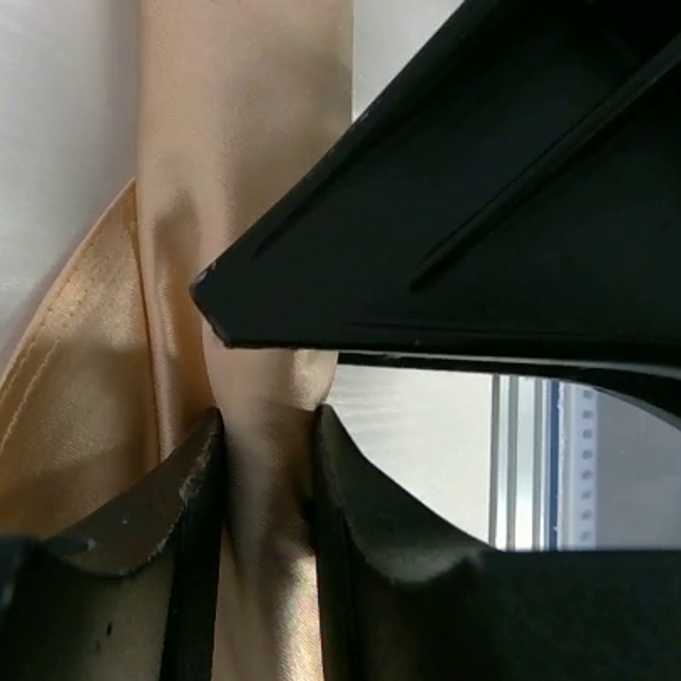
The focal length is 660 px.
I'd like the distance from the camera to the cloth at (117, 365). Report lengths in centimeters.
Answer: 13.5
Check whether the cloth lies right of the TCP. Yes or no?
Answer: No
